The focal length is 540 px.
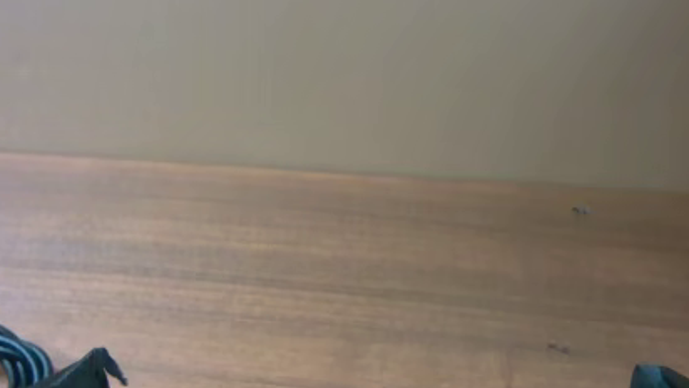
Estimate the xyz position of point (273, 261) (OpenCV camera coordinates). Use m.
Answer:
(-0.060, 0.058, 0.473)

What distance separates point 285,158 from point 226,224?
0.15 m

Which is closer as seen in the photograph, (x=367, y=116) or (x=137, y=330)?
(x=137, y=330)

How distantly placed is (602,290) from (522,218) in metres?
0.13

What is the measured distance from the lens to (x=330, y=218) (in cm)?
54.2

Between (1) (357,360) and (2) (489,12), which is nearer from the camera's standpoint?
(1) (357,360)

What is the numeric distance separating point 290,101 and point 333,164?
90mm

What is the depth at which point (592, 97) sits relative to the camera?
57.5 centimetres

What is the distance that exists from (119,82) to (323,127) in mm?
240

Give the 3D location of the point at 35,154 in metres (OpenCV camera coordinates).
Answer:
(-0.375, -0.048, 0.681)

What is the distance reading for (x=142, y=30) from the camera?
23.97 inches

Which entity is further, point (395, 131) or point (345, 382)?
point (395, 131)

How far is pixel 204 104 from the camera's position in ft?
2.09

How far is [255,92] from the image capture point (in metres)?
0.62

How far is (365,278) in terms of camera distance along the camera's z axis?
452 millimetres

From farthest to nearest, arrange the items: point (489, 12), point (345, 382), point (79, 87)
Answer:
1. point (79, 87)
2. point (489, 12)
3. point (345, 382)

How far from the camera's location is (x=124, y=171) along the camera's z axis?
0.64 meters

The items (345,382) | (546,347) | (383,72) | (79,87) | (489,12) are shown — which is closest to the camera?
(345,382)

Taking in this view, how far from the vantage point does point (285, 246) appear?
49.6 centimetres

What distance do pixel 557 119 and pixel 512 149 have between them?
0.06 metres

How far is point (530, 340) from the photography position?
0.38 m

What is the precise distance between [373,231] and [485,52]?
22.9 centimetres

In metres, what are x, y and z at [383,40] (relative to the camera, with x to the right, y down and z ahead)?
(0.043, -0.164, 0.580)
